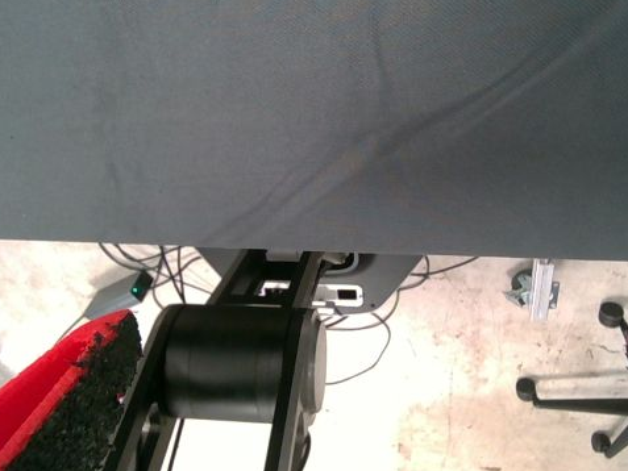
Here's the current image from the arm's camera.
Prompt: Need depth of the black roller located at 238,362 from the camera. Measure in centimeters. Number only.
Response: 53.1

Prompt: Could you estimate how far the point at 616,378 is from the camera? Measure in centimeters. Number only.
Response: 163.7

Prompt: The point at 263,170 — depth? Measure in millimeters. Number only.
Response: 216

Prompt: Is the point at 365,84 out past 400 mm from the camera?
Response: No

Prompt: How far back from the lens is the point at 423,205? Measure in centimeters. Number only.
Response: 21.7

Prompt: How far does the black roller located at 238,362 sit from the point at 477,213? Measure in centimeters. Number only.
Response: 37.4

